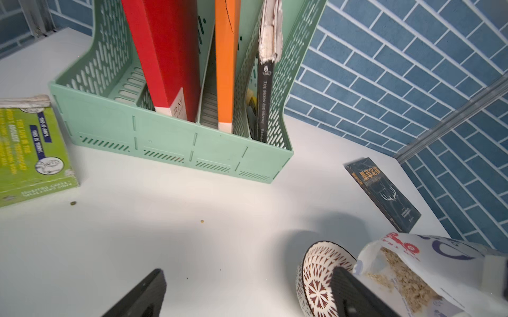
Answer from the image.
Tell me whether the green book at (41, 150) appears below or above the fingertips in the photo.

above

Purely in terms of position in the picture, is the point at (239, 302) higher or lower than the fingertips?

lower

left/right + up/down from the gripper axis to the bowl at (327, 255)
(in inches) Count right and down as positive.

(4.7, 5.6)

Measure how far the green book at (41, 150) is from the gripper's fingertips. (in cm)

28.3

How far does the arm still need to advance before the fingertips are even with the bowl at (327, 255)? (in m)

0.123

